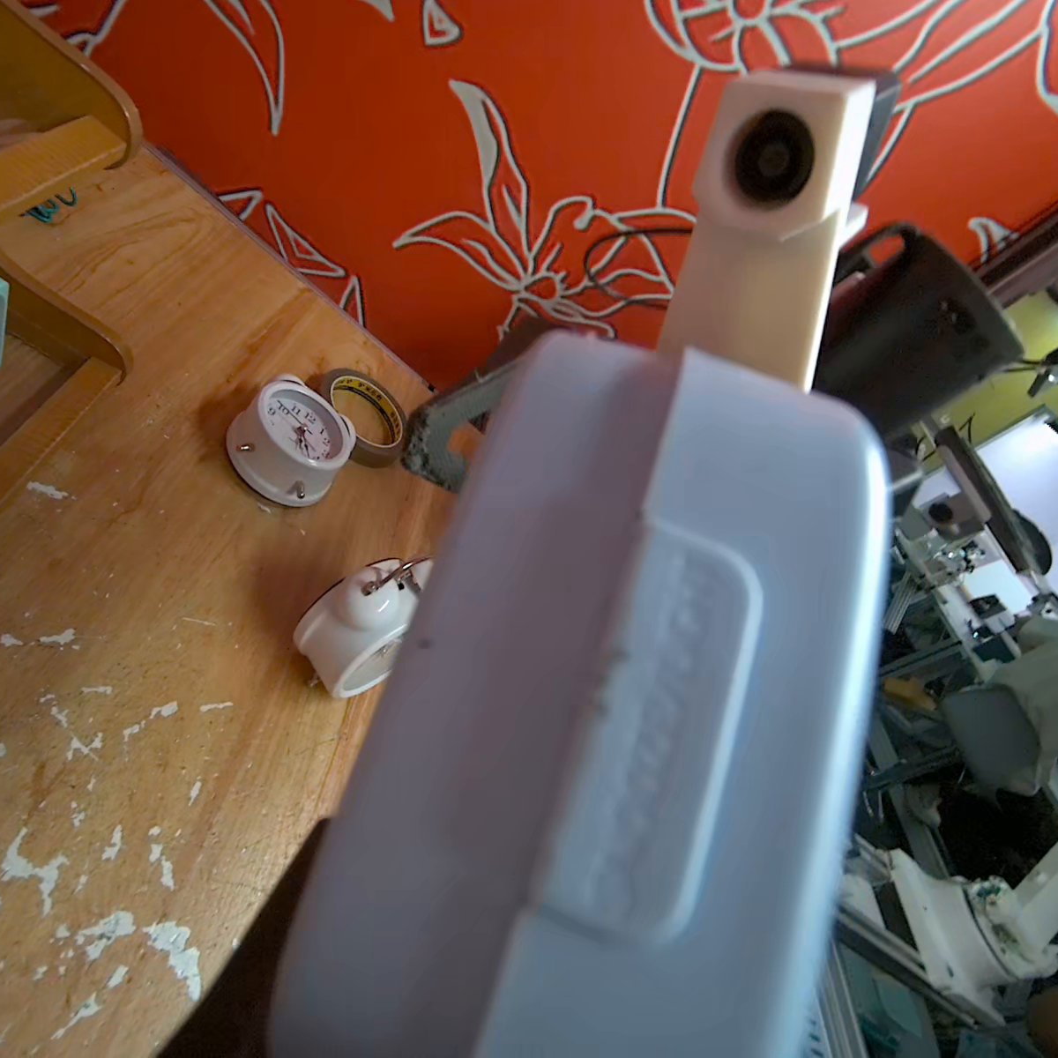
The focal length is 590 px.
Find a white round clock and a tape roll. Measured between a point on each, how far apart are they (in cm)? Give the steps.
White round clock: at (291, 438), depth ~ 45.4 cm
Tape roll: at (344, 380), depth ~ 58.2 cm
Gap in the image plane ~ 7.0 cm
Depth gap = 58.2 - 45.4 = 12.8 cm
Distance = sqrt(gap in the image plane**2 + depth gap**2) = sqrt(7.0**2 + 12.8**2) = 14.6 cm
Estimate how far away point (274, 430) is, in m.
0.436
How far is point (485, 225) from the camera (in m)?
0.675
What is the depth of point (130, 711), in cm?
31.8
